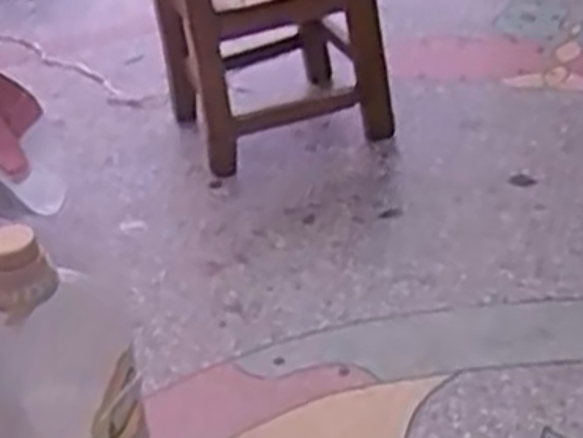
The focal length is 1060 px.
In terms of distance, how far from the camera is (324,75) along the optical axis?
169.6cm

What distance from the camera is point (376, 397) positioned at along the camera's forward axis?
1.114 meters

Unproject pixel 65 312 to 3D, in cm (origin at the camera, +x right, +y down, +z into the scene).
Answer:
(-19.4, 8.0, 90.7)

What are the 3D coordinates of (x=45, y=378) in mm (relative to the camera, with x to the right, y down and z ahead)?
(-211, 136, 902)

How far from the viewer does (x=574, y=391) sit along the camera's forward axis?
3.548 ft

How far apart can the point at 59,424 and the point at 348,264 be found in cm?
49.9

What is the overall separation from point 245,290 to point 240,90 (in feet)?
1.990

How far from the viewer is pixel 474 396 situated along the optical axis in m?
1.094

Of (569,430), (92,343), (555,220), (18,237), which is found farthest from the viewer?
(555,220)

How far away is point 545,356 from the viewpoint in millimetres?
1141

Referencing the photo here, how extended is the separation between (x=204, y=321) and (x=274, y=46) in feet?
1.973

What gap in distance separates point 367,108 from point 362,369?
527mm

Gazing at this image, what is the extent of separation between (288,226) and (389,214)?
133 millimetres

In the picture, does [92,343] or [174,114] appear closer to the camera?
[92,343]

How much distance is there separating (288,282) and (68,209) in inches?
13.90

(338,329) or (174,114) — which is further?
(174,114)

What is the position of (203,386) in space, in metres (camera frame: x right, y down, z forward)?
(-0.097, 0.183, 1.161)

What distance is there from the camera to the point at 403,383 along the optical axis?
1.119m

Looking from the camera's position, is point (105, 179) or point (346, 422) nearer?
point (346, 422)

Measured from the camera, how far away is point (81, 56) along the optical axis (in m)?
1.971

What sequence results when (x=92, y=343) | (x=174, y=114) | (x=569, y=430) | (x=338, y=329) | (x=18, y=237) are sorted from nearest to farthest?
(x=18, y=237) → (x=92, y=343) → (x=569, y=430) → (x=338, y=329) → (x=174, y=114)

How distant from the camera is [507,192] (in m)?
1.407

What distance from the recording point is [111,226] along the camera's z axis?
4.664 ft
